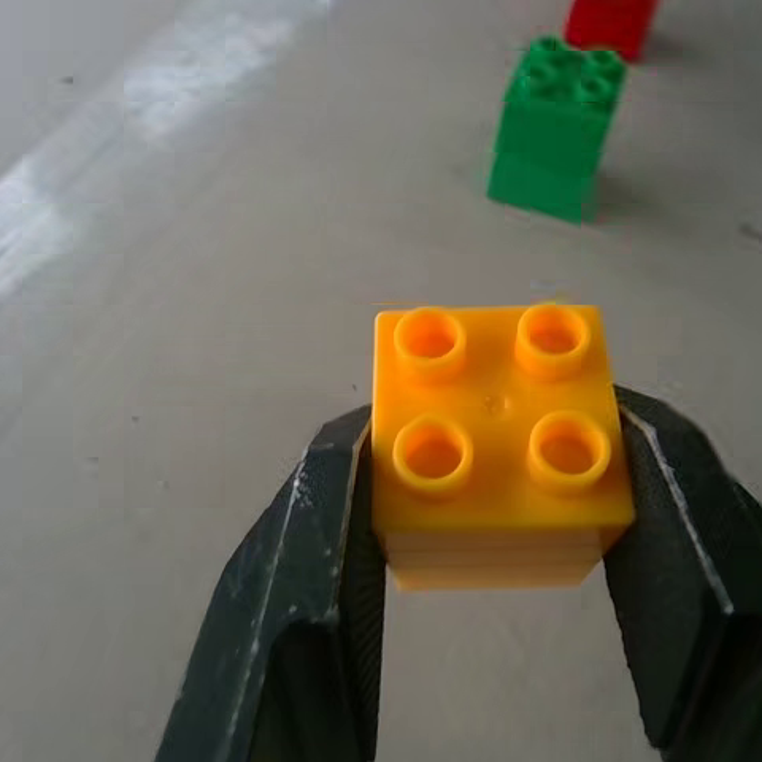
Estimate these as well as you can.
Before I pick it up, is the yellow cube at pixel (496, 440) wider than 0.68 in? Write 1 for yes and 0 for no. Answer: 1
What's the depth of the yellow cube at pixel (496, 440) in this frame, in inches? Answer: 3.3 in
